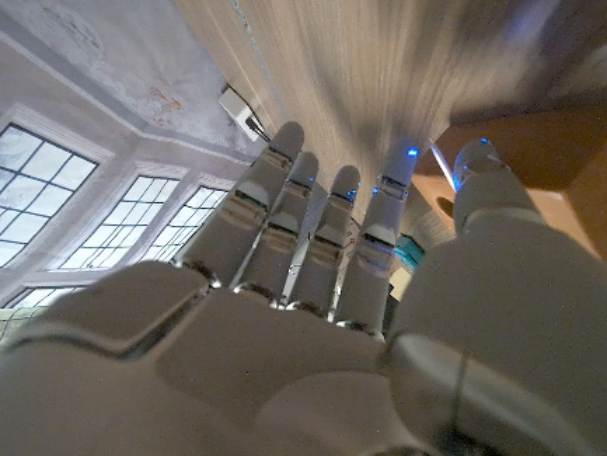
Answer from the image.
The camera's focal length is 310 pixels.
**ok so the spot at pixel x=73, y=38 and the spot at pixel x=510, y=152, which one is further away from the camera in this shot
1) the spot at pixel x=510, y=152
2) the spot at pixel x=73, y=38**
2)

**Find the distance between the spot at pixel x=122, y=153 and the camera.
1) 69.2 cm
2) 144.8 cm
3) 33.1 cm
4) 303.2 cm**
1)

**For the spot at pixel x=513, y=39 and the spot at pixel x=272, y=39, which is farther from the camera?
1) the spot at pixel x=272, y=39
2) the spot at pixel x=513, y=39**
1)

